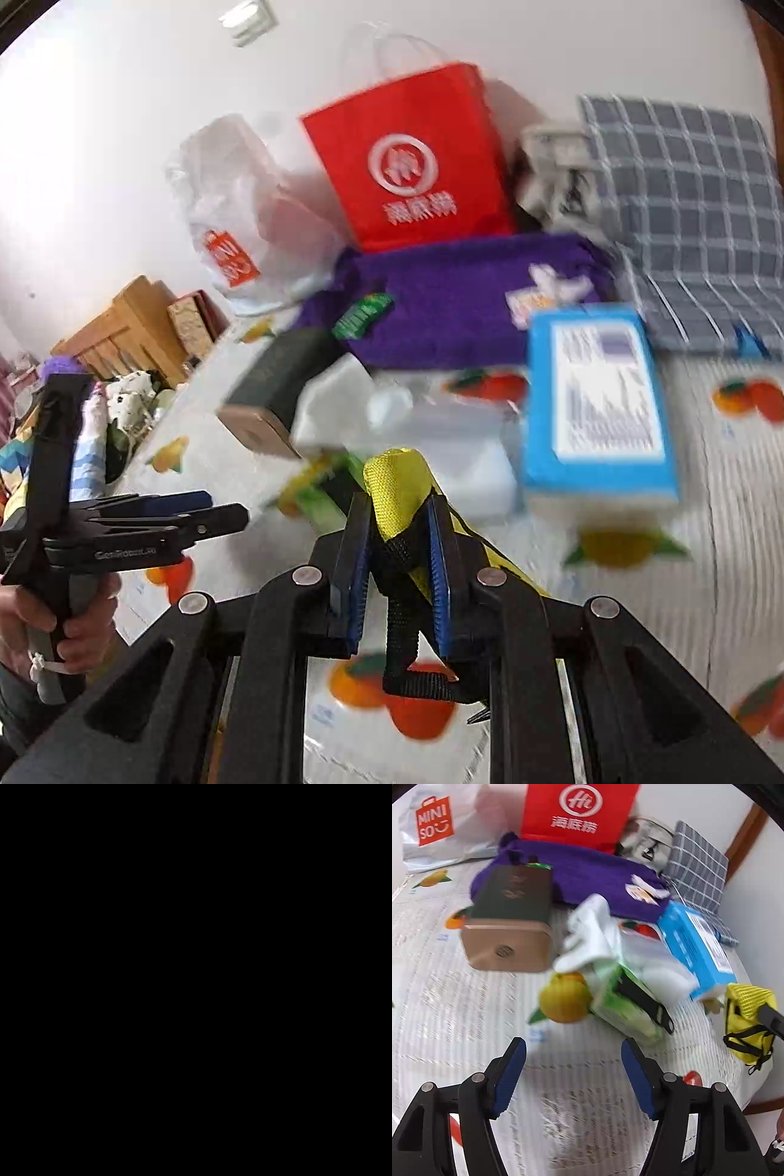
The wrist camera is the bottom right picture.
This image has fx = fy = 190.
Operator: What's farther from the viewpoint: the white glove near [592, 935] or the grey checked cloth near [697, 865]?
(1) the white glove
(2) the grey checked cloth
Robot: (2)
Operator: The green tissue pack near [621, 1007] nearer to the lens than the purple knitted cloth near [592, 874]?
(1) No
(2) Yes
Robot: (2)
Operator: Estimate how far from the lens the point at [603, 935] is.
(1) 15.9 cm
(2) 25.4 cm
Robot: (1)
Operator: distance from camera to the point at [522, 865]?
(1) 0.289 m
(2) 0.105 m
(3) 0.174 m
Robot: (1)
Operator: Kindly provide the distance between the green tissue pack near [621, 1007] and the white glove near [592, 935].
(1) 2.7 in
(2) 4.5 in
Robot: (1)
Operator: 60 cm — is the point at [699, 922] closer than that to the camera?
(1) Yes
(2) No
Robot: (1)
